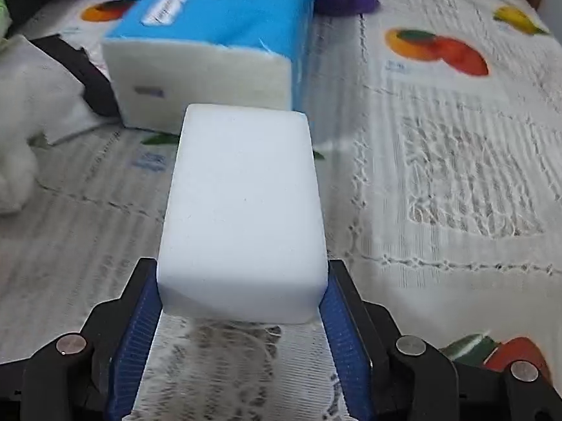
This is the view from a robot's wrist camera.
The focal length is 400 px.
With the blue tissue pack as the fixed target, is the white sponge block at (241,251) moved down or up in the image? Up.
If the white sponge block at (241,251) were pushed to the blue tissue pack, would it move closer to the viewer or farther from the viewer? Farther.
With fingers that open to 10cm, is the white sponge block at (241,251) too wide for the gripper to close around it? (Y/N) N.
